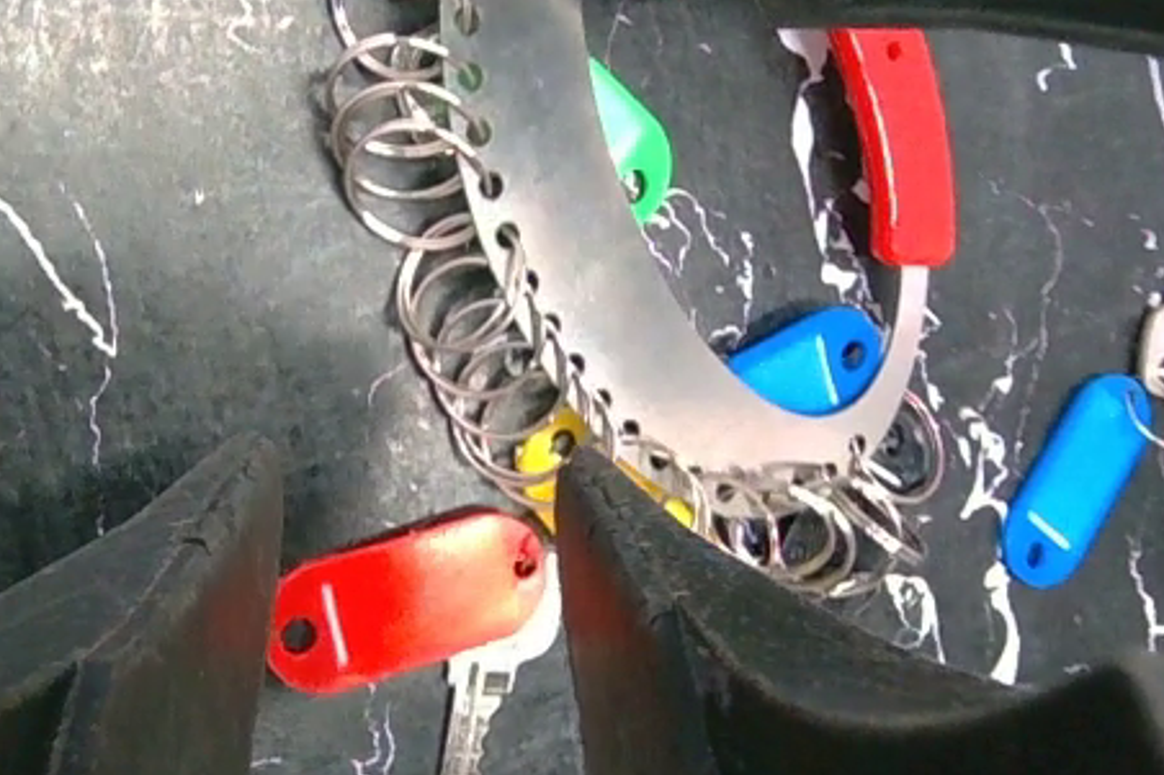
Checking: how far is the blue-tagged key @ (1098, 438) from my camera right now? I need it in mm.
Approximately 231 mm.

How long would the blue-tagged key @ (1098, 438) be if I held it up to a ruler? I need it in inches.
It comes to about 1.9 in.

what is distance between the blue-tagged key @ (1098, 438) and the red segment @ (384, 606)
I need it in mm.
It comes to 158 mm.

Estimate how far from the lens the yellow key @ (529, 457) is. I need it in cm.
That's 18.8 cm.

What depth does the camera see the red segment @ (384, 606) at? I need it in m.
Looks like 0.178 m.

